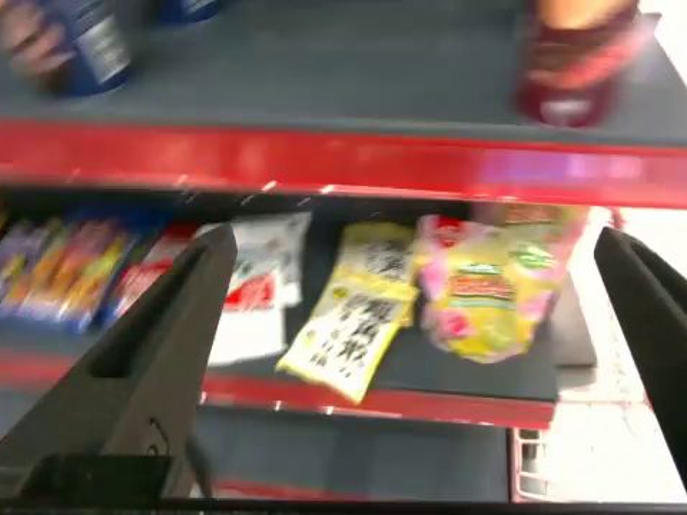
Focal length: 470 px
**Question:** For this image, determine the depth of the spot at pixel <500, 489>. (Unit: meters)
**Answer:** 0.849 m.

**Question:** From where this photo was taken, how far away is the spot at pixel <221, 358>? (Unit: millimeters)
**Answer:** 684 mm.

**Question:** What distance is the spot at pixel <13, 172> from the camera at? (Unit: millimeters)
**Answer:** 373 mm.

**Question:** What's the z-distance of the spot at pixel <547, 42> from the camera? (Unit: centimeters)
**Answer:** 26.3 cm.

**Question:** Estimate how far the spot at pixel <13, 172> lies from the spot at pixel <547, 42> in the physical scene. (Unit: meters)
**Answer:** 0.387 m.

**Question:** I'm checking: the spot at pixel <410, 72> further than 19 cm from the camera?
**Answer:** Yep.

